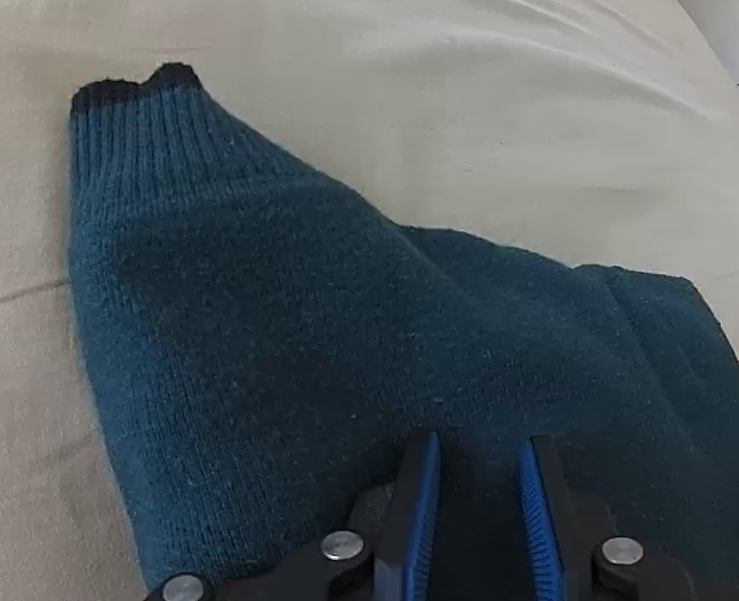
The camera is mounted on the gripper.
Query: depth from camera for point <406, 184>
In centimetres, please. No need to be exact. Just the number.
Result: 20
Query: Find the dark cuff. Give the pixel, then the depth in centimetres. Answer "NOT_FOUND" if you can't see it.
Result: <134, 93>, 13 centimeters
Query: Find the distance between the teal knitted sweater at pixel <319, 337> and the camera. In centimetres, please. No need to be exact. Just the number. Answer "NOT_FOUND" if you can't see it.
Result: 12
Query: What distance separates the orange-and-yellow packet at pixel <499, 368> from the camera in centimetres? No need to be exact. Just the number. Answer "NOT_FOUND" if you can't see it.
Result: NOT_FOUND
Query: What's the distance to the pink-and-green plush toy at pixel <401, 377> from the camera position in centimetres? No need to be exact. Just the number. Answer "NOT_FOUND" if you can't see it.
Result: NOT_FOUND
